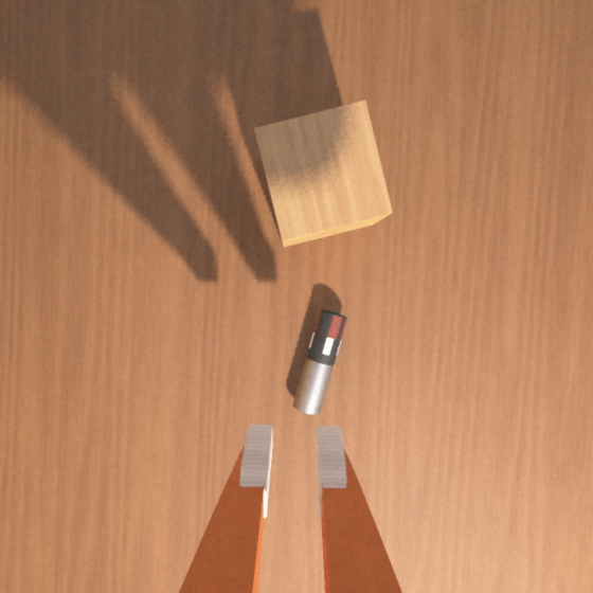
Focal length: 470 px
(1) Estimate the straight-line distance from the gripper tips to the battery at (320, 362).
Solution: About 5.4cm
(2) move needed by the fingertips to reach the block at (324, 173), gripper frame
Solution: 1.2cm to the right, 9.4cm up, 4.5cm forward
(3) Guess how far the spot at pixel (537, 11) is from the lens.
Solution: About 23.3cm
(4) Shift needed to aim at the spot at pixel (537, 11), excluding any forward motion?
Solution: 12.0cm to the right, 16.6cm up
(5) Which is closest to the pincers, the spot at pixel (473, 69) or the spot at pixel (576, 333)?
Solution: The spot at pixel (576, 333)
